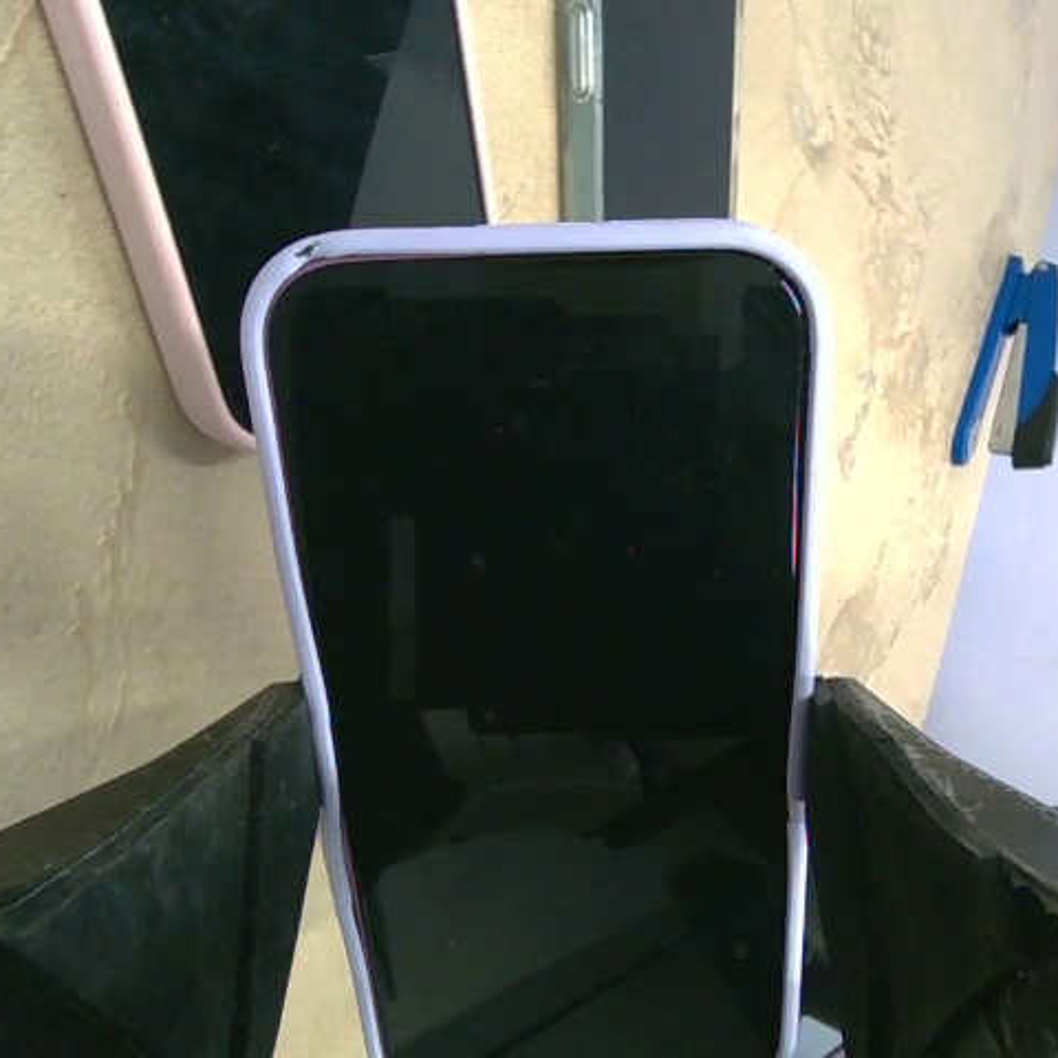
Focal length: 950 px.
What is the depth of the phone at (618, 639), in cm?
13.1
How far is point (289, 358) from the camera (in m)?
0.116
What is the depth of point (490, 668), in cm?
13.2
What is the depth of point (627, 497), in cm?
12.4
